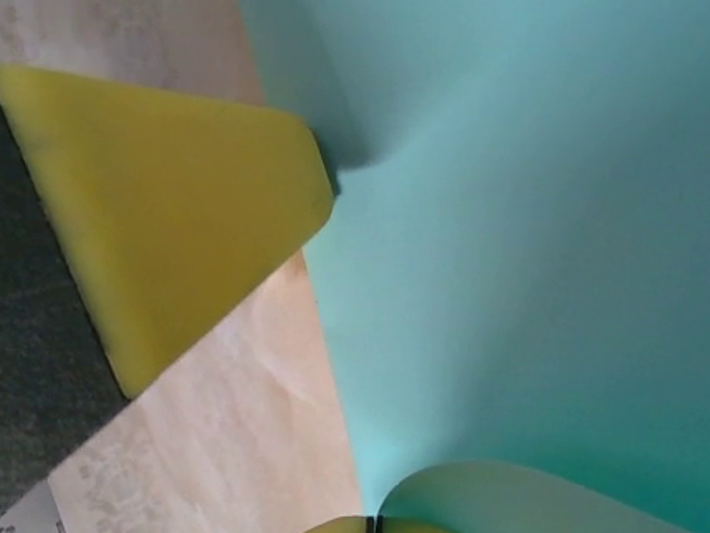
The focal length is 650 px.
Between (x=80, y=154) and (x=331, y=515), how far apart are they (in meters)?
0.102

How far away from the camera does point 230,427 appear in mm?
174

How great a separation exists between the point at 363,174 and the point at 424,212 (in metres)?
0.014

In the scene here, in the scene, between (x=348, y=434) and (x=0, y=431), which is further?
(x=348, y=434)

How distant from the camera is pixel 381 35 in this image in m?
0.089

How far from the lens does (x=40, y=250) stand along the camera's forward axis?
0.064 meters

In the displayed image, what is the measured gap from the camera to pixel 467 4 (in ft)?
0.250

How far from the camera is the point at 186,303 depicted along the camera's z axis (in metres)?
0.071

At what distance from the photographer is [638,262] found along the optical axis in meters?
0.065

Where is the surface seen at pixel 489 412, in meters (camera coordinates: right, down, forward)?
(0.018, 0.020, 0.087)

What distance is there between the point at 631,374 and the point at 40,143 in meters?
0.065

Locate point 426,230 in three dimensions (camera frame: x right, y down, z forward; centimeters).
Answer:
(1.0, -0.5, 9.0)

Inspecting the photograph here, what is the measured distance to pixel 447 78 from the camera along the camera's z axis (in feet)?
0.266

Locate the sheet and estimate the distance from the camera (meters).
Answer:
(621, 199), 0.065 meters

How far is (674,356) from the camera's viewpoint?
0.065m

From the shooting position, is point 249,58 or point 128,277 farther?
point 249,58

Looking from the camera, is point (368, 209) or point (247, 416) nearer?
point (368, 209)

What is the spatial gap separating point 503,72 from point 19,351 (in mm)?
59
